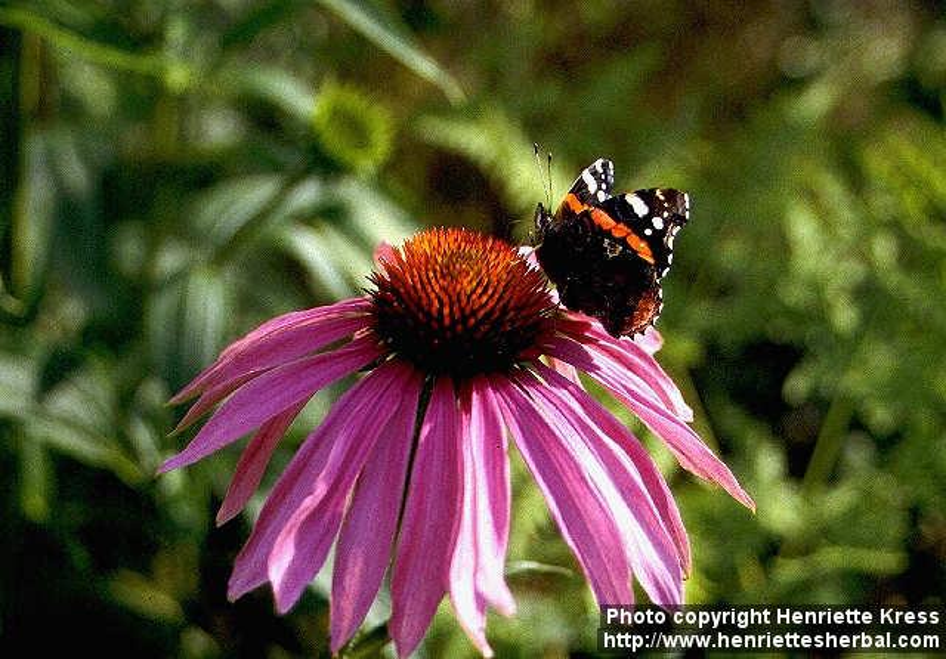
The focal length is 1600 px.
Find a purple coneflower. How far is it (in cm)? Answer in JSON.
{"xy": [447, 442], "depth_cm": 28.7}
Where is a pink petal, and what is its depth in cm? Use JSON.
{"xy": [370, 525], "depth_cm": 27.1}
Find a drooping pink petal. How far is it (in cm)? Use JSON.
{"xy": [479, 516], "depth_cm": 27.3}
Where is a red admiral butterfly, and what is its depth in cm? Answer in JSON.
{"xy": [611, 248], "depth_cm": 31.9}
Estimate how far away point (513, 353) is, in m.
0.32
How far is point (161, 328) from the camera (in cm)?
39.2
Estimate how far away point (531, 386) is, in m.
0.31
